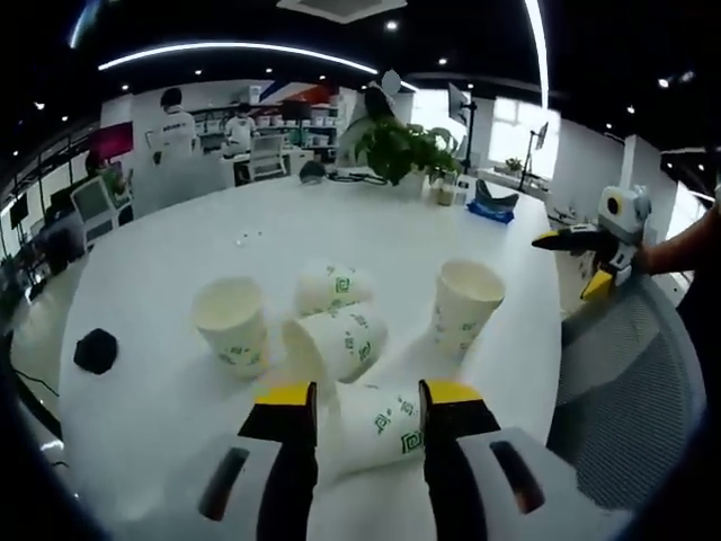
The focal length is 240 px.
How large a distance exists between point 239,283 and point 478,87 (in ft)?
20.446

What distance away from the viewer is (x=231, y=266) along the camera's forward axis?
38.3cm

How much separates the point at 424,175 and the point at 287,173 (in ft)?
8.421

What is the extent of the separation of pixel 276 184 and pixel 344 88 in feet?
19.776

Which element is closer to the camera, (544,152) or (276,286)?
(276,286)

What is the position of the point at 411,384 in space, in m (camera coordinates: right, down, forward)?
(0.046, 0.117, 0.220)

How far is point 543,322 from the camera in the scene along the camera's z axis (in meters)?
0.299

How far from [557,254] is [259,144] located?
4170mm

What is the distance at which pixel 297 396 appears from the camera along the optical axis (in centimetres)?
8.7

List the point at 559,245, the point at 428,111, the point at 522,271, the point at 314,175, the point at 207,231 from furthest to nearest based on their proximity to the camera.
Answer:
1. the point at 428,111
2. the point at 314,175
3. the point at 207,231
4. the point at 522,271
5. the point at 559,245

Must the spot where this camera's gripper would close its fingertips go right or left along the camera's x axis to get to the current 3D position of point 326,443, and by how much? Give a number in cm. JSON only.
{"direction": "left", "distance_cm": 3.1}

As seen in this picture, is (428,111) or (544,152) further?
(428,111)

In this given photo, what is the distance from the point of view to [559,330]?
28.2 centimetres

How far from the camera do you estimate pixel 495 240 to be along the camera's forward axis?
566 mm

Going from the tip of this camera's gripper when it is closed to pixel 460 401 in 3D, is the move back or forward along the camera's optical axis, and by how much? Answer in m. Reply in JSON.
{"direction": "back", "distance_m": 0.046}

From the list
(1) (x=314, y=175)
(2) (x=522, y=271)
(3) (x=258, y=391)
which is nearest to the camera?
(3) (x=258, y=391)

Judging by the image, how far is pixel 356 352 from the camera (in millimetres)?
194

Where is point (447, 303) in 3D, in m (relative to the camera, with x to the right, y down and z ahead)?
(0.075, 0.031, 0.211)

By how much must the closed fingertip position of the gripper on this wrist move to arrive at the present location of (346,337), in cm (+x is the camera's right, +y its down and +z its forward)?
(-1.4, 0.5, 6.6)

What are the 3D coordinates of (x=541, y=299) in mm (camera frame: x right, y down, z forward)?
(325, 54, 353)

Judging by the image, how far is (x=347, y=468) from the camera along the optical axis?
115 millimetres

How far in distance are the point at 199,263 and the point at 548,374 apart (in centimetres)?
60.0

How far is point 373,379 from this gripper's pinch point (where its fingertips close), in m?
0.116

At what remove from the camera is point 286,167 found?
2.834 meters

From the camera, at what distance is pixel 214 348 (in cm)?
16.9

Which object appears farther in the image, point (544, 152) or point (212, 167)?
point (544, 152)

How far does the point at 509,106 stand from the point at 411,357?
19.499ft
